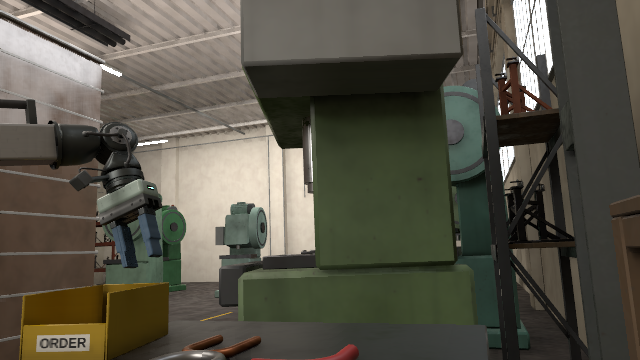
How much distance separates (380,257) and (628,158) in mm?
778

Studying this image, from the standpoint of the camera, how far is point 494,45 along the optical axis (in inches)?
328.42

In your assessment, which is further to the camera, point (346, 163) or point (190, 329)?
point (346, 163)

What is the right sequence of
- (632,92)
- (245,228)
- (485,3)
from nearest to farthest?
1. (632,92)
2. (485,3)
3. (245,228)

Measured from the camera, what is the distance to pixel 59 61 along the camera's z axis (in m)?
2.707

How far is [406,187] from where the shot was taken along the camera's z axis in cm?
146.5

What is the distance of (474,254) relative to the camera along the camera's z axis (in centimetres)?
424.3

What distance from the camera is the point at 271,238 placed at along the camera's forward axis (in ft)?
47.865

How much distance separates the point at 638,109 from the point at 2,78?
321.8 cm

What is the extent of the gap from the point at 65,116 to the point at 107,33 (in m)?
5.905

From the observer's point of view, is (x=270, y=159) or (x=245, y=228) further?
(x=270, y=159)

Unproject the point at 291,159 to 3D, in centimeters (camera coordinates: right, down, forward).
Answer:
(-93.6, -67.3, 1495.1)

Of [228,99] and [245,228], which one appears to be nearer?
[245,228]

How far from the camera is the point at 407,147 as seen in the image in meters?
1.485

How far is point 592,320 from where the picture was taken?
1442mm

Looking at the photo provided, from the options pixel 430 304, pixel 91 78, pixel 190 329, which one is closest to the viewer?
pixel 190 329

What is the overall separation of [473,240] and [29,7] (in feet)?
25.978

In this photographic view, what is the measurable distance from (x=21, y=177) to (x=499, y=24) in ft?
23.611

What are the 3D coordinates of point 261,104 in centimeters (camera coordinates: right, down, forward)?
(-24.0, -31.0, 187.2)

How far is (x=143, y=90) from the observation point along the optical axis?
37.643 ft

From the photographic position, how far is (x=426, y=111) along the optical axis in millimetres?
1502

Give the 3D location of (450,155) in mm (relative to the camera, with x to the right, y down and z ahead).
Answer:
(1220, -229, 4258)

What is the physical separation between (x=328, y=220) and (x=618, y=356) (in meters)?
0.901
